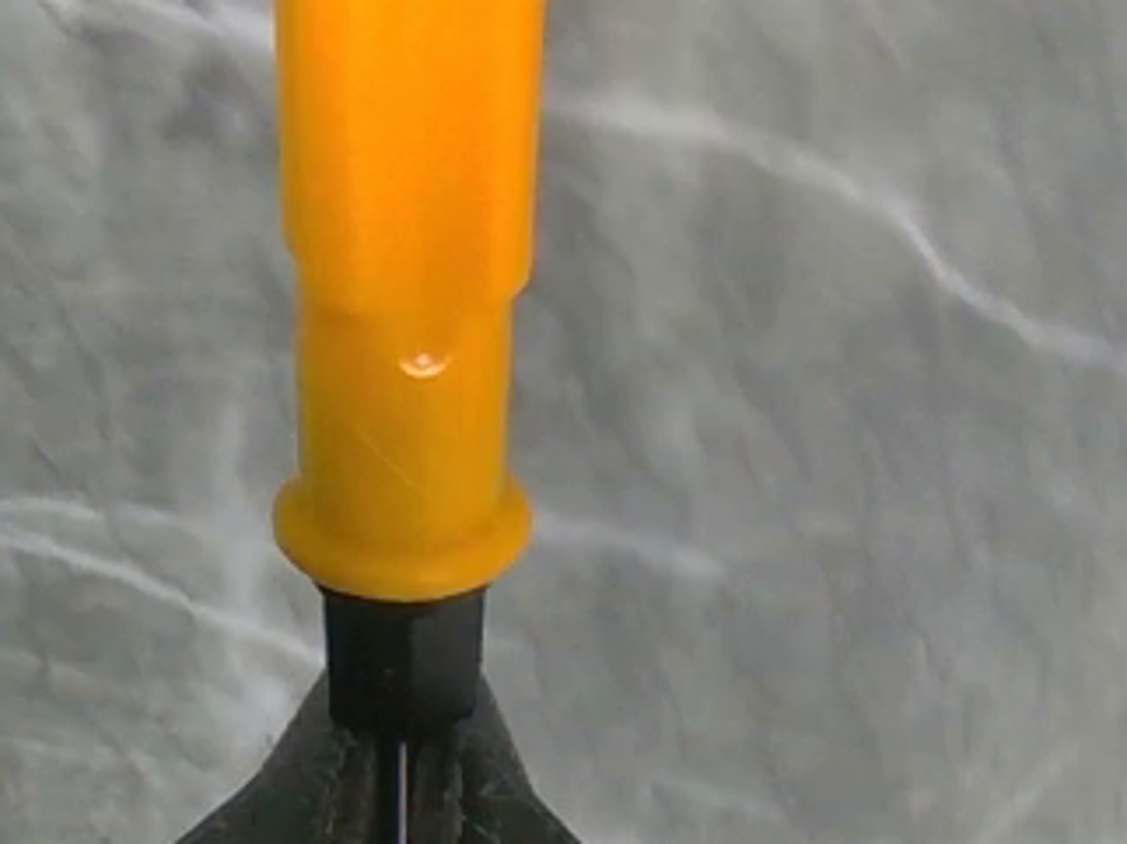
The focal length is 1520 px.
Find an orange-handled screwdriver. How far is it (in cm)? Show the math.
Location: (411, 120)
Edge pixels: (281, 133), (537, 133)
Size in pixels = 537 - 281 = 256 px
Actual size: about 1.7 cm
Distance from the camera = focal length * actual size / size in pixels = 1520 * 1.7 / 256 = 10.1 cm
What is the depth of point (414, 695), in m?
0.118
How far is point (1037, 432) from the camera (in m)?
0.157
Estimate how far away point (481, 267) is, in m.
0.102
